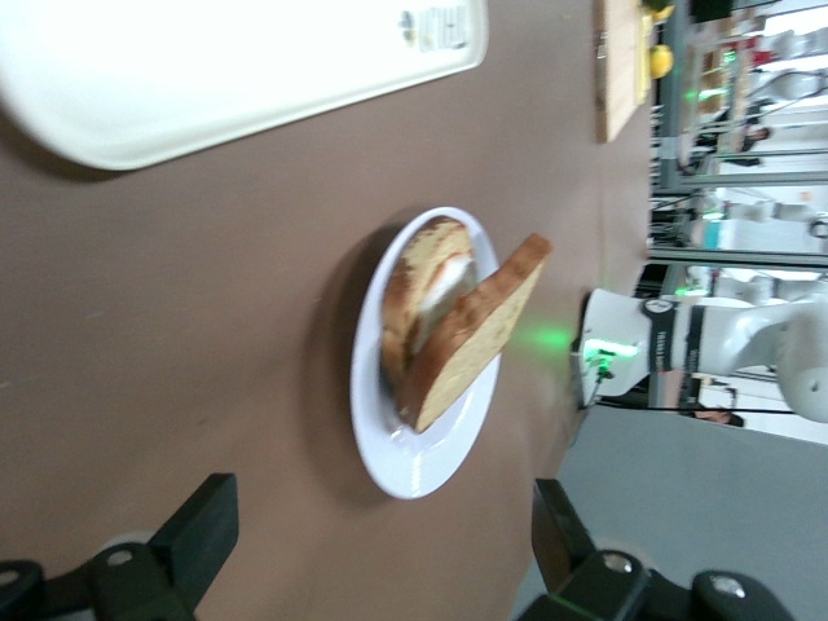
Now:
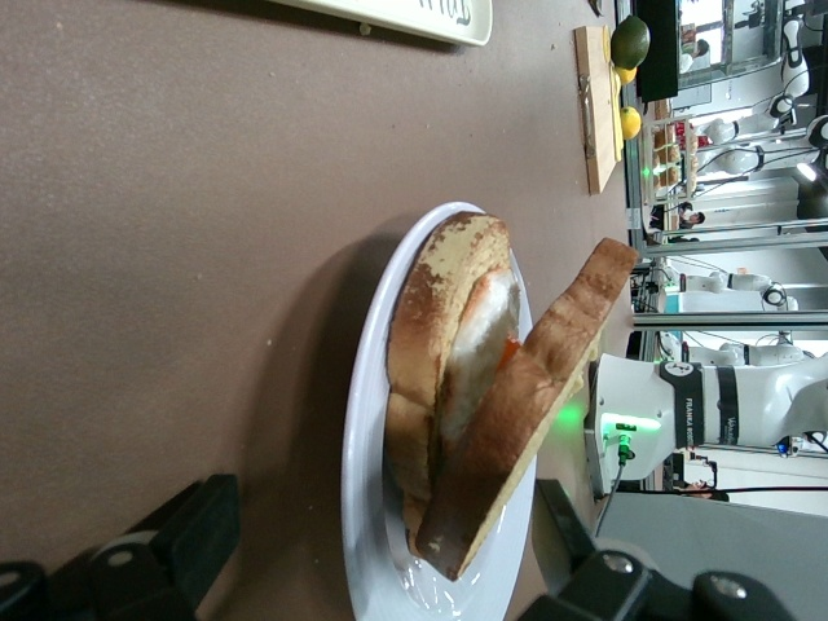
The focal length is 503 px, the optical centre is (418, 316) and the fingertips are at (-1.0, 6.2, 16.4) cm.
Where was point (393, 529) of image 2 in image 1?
[387, 406]
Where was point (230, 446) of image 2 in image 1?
[296, 355]
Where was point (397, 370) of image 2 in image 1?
[386, 318]
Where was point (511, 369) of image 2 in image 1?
[445, 322]
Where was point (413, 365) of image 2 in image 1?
[394, 316]
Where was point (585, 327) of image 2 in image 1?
[493, 300]
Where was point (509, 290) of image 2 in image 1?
[465, 266]
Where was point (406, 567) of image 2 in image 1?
[395, 429]
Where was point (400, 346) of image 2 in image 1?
[388, 305]
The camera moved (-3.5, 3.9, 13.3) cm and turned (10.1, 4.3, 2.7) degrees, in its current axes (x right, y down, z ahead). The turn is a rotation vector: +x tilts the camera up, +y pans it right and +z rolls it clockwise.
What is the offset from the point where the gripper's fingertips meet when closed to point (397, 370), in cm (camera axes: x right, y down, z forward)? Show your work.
Match in image 1: (386, 318)
Lens distortion: small
Corrected for the turn = (386, 318) rotated by (-10.1, -4.3, -2.7) degrees = (349, 411)
Parallax in x = 349 − 397 = -48 px
Pixels from centre = 349 − 418 = -69 px
Depth = (focal length × move right − pixels from centre × move ahead) ÷ parallax = (503 × (-3.5) − (-69) × 13.3) ÷ (-48) = (-1760.5 − (-917.7)) ÷ (-48) = -842.8 ÷ (-48) = 17.6 cm
Right of the camera = (x − centre x) × depth ÷ focal length = (397 − 418) × 17.6 ÷ 503 = -0.7 cm
Down from the camera = (y − centre y) × depth ÷ focal length = (370 − 316) × 17.6 ÷ 503 = 1.9 cm
Offset = (right, down, depth) − fingertips = (-0.7, 1.9, 17.6) − (-1.0, 6.2, 16.4) = (0.3, -4.3, 1.2) cm
Is that point where the fingertips would close? no
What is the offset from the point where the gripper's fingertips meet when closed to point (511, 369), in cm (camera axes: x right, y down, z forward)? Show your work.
Match in image 1: (445, 322)
Lens distortion: small
Corrected for the turn = (445, 322) rotated by (-10.1, -4.3, -2.7) degrees = (410, 411)
Parallax in x = 410 − 511 = -101 px
Pixels from centre = 410 − 418 = -8 px
Depth = (focal length × move right − pixels from centre × move ahead) ÷ parallax = (503 × (-3.5) − (-8) × 13.3) ÷ (-101) = (-1760.5 − (-106.4)) ÷ (-101) = -1654.1 ÷ (-101) = 16.4 cm
Right of the camera = (x − centre x) × depth ÷ focal length = (511 − 418) × 16.4 ÷ 503 = 3.0 cm
Down from the camera = (y − centre y) × depth ÷ focal length = (369 − 316) × 16.4 ÷ 503 = 1.7 cm
Offset = (right, down, depth) − fingertips = (3.0, 1.7, 16.4) − (-1.0, 6.2, 16.4) = (4.0, -4.5, 0.0) cm
Is that point where the fingertips would close? no
